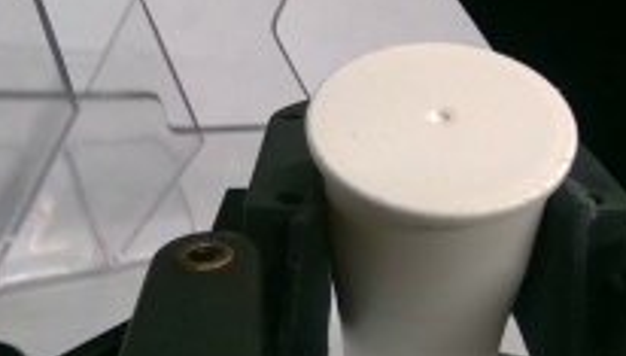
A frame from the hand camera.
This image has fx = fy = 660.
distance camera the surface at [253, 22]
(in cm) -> 23.2
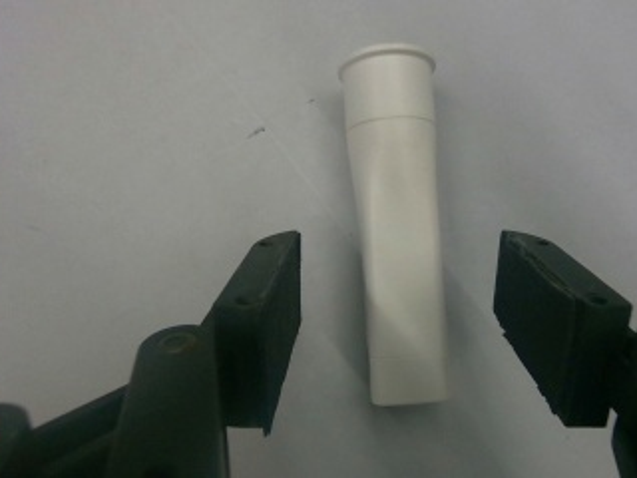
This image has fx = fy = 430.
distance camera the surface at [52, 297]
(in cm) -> 13.6
